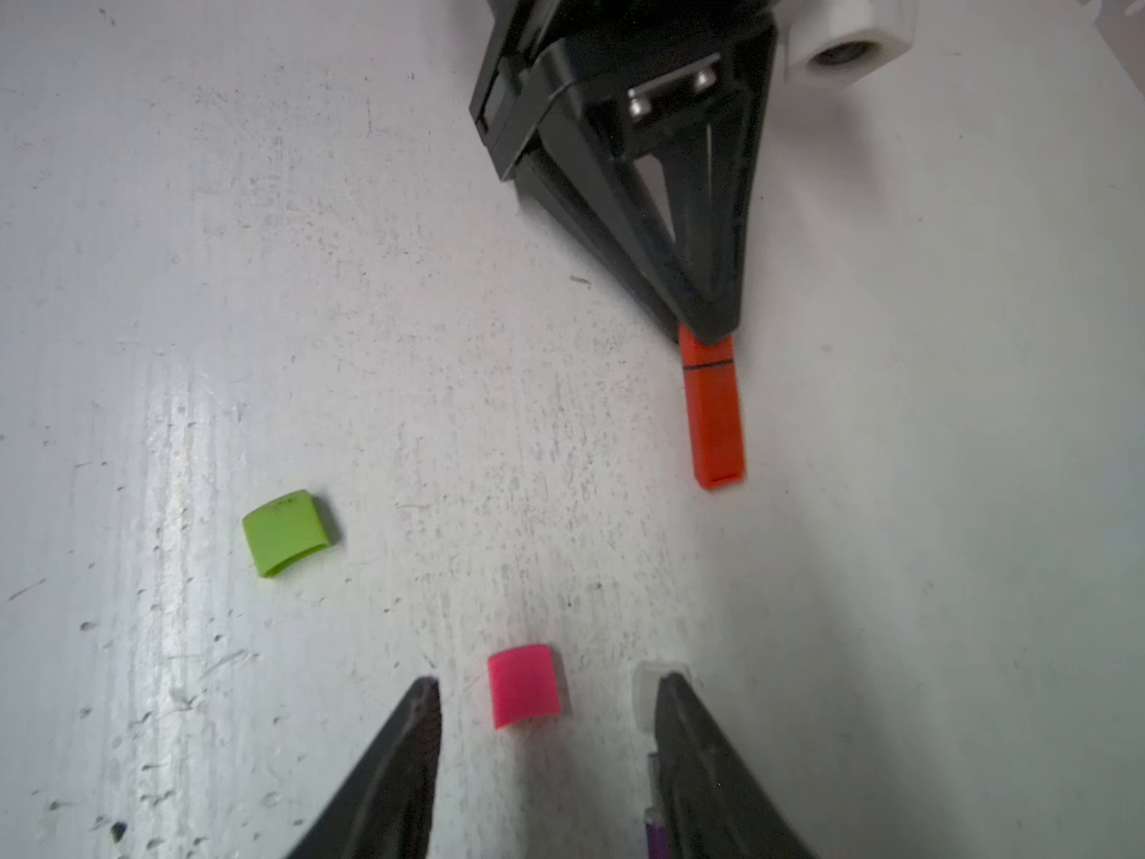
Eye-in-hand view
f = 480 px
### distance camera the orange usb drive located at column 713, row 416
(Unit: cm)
Roughly 16.6cm from the viewpoint.

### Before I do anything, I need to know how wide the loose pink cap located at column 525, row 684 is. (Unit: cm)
I'd put it at 1.8cm.

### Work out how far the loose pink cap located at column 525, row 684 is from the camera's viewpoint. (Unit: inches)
5.3in, roughly.

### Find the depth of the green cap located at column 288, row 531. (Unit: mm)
Around 134mm.

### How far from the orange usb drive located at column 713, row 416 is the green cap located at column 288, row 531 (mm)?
The distance is about 137mm.

